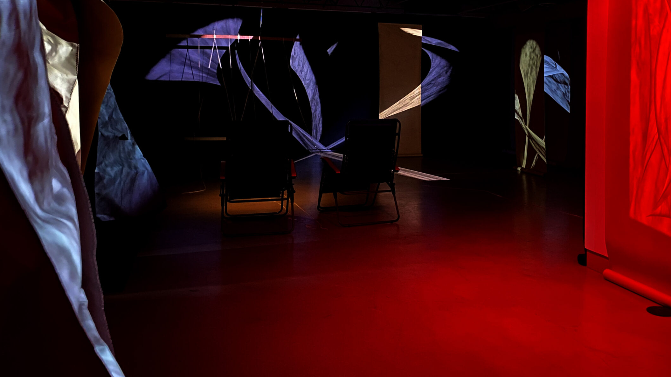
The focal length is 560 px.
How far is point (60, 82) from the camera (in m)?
0.876
